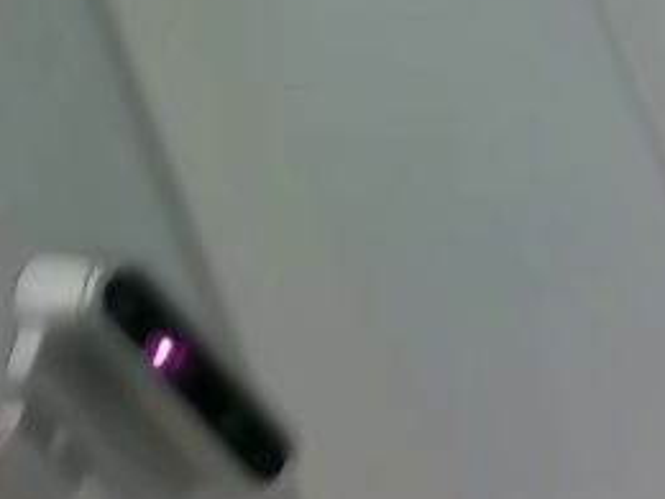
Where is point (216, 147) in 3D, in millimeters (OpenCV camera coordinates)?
(-85, -74, 1121)

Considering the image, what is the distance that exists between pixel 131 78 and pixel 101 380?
975mm

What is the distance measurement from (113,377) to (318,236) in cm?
58.8

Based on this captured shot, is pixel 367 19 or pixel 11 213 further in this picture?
pixel 11 213

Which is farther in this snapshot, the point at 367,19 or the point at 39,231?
the point at 39,231

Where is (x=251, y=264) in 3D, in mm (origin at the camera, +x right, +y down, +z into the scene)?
(-59, 11, 1140)

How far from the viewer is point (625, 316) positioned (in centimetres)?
69.2

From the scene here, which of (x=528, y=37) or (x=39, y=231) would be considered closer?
(x=528, y=37)

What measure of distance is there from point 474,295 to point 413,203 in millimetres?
65

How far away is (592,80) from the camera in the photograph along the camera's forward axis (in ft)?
2.132

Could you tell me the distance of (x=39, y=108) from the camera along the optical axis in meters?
1.372

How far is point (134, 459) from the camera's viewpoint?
0.427 meters

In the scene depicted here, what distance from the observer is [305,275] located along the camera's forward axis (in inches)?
41.03

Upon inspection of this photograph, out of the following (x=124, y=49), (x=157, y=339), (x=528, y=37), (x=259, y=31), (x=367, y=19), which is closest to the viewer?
(x=157, y=339)

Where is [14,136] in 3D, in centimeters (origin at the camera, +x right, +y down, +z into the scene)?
(-28.3, -10.0, 136.8)

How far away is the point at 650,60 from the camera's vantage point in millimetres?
609

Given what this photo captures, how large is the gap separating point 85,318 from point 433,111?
41.4 cm

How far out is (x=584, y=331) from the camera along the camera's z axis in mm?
729

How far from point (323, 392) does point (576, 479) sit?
32.6 cm

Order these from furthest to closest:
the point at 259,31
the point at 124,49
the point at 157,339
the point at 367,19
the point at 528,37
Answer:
the point at 124,49
the point at 259,31
the point at 367,19
the point at 528,37
the point at 157,339

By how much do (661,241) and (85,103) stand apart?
0.820 metres

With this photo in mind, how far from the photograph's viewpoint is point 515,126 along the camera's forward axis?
0.720m

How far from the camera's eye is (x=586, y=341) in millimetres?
730
